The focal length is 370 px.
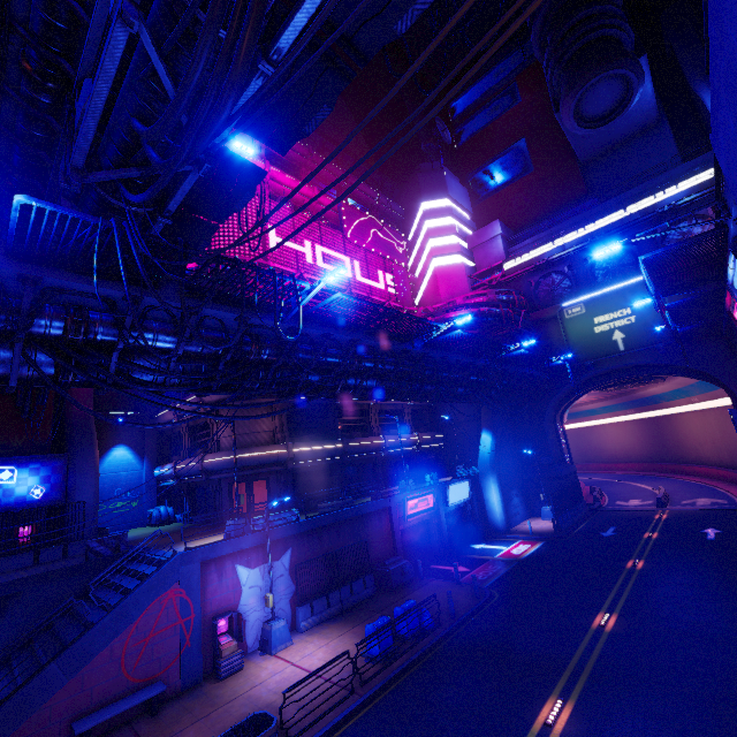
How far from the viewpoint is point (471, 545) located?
28.2 m

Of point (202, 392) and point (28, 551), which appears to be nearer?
point (202, 392)

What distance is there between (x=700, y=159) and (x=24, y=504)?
2140 inches

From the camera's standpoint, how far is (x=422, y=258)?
4431cm

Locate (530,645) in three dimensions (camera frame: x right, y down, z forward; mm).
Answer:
(6003, 10275, 13672)

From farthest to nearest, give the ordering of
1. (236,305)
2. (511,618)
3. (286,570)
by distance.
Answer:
(286,570), (511,618), (236,305)

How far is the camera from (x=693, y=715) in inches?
373

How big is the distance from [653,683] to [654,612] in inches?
201

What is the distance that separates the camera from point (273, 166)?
31359mm

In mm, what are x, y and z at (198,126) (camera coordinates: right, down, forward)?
(-2341, -3340, 5078)

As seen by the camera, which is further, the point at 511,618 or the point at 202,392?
the point at 511,618

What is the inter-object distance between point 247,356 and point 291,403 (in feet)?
50.5

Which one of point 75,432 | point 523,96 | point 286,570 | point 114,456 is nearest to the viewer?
point 286,570

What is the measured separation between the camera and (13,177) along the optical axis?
1212 centimetres

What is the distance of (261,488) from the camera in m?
25.1

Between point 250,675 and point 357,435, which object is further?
point 357,435

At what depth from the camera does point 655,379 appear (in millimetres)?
33688

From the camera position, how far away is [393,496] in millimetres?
23875

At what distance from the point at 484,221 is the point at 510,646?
48.6 m

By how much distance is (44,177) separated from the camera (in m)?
12.4

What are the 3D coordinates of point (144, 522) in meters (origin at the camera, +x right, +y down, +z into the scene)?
(-18.16, 12.46, 29.88)

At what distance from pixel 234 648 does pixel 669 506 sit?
35957 millimetres

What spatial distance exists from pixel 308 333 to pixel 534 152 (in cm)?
4725
